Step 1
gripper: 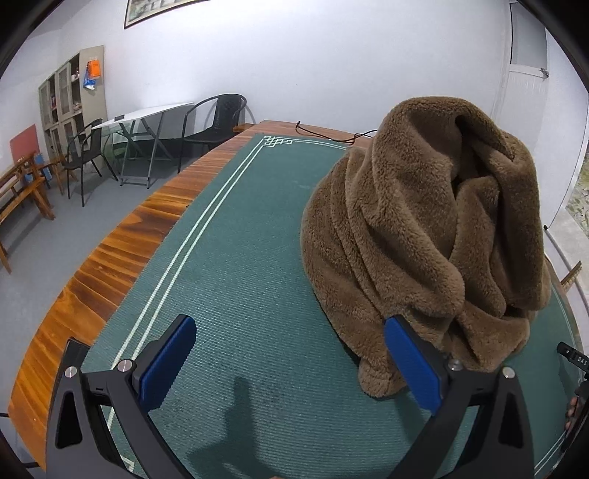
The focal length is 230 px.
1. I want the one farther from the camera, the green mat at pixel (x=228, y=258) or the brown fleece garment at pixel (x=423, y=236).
The green mat lies farther out.
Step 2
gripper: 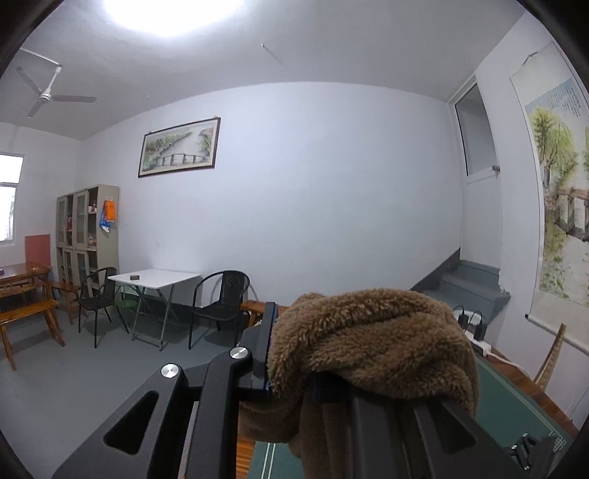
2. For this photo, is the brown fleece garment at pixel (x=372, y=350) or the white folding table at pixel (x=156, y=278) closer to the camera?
The brown fleece garment is the nearer one.
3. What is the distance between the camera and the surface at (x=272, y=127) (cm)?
That's 215.9 centimeters.
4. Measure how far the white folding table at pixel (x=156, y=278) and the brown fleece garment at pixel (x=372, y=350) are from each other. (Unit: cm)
232.0 centimeters or so.
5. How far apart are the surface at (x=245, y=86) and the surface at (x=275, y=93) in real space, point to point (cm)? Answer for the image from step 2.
Looks like 40.6 centimeters.
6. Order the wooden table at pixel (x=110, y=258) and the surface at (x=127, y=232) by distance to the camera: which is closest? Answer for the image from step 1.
Going with the wooden table at pixel (x=110, y=258).
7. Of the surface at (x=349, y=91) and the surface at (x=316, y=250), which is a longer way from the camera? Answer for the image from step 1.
the surface at (x=349, y=91)
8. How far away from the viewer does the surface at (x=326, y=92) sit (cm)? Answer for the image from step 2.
Approximately 206.3 centimeters.
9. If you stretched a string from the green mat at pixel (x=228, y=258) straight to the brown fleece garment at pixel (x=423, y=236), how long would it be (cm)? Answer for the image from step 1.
Estimated: 17.2 centimeters.
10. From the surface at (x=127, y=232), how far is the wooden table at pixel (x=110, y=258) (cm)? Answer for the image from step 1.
~4.7 centimeters
